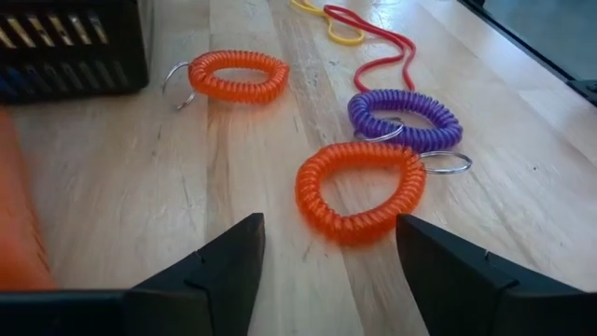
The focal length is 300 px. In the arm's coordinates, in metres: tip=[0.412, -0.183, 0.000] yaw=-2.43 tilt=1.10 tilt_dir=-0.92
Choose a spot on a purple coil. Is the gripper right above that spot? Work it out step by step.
Purple coil: pixel (425, 140)
Going straight down, the gripper lands at: (328, 224)
Offset right in the picture: about 0.048 m
Offset up in the picture: about 0.045 m
Picture right, in the arm's axes = (cos(yaw), sin(yaw)) = (cos(-2.43), sin(-2.43)) = (-0.757, -0.653)
Picture up, in the arm's axes = (-sin(yaw), cos(yaw)) = (0.653, -0.757)
Move = offset right * picture right + offset up * picture up = 0.048 * (-0.757, -0.653) + 0.045 * (0.653, -0.757) = (-0.007, -0.065) m
Target = tip + move = (0.412, -0.183) + (-0.007, -0.065) = (0.405, -0.248) m
Length of the move = sqrt((-0.007)^2 + (-0.065)^2) = 0.065 m
Lined up (within 0.02 m)? 0.065 >= 0.02, so no
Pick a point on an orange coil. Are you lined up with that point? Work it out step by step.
Orange coil: pixel (357, 229)
Going straight down, the gripper lands at: (328, 224)
Offset right in the picture: about 0.010 m
Offset up in the picture: about -0.002 m
Picture right, in the arm's axes = (cos(yaw), sin(yaw)) = (cos(-2.43), sin(-2.43)) = (-0.757, -0.653)
Picture up, in the arm's axes = (-sin(yaw), cos(yaw)) = (0.653, -0.757)
Move = offset right * picture right + offset up * picture up = 0.010 * (-0.757, -0.653) + (-0.002) * (0.653, -0.757) = (-0.009, -0.005) m
Target = tip + move = (0.412, -0.183) + (-0.009, -0.005) = (0.403, -0.188) m
Length of the move = sqrt((-0.009)^2 + (-0.005)^2) = 0.010 m
Lined up (within 0.02 m)? 0.010 < 0.02, so yes
